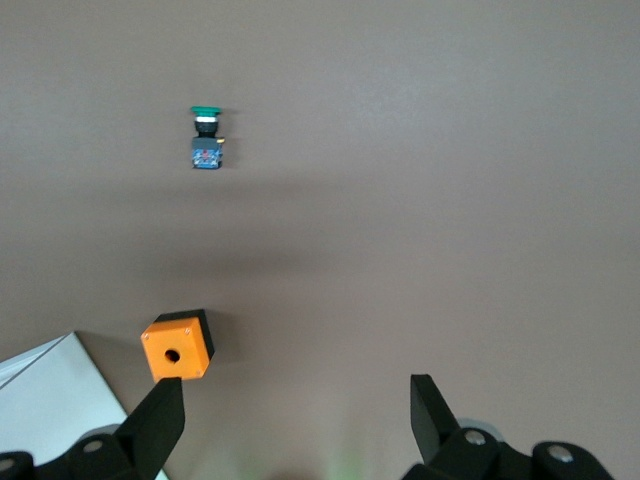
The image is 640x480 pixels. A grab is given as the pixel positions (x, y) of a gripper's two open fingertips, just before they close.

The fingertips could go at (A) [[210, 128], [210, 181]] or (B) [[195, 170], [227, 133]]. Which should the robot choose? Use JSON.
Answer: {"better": "B", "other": "finger_hits_object"}

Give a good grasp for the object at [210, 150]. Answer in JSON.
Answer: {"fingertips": [[190, 137], [232, 139]]}

